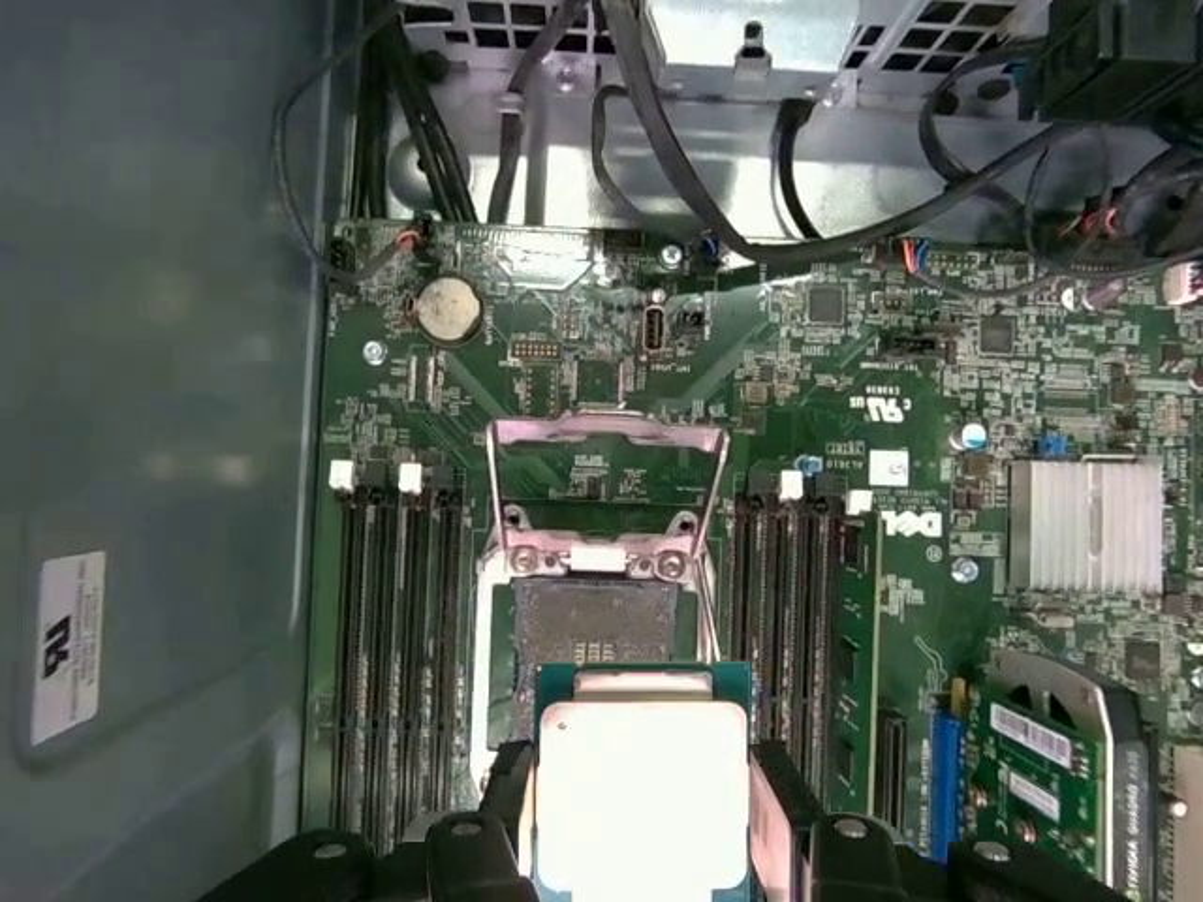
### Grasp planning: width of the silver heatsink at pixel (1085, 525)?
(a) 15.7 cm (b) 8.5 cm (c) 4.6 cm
c

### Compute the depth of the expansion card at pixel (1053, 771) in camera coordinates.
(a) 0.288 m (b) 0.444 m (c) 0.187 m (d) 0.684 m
c

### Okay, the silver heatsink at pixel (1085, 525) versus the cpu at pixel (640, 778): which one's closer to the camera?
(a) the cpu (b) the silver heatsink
a

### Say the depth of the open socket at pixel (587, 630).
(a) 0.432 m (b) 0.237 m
b

